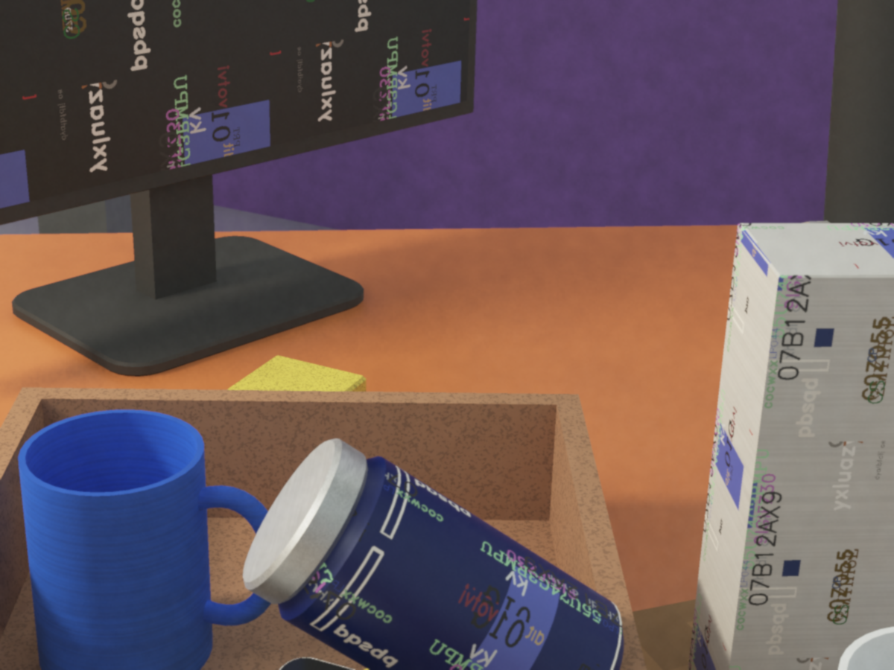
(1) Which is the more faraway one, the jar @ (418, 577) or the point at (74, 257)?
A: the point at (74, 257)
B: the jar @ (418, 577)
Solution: A: the point at (74, 257)
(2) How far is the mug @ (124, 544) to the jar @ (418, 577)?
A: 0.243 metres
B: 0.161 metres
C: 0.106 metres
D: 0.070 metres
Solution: B: 0.161 metres
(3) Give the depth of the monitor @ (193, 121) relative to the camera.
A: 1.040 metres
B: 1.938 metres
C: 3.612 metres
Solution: A: 1.040 metres
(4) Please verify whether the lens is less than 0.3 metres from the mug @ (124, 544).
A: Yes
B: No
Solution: B: No
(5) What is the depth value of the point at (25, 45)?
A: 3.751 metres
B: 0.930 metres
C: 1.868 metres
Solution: B: 0.930 metres
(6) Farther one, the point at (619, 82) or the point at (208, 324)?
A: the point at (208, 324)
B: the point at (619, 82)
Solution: B: the point at (619, 82)
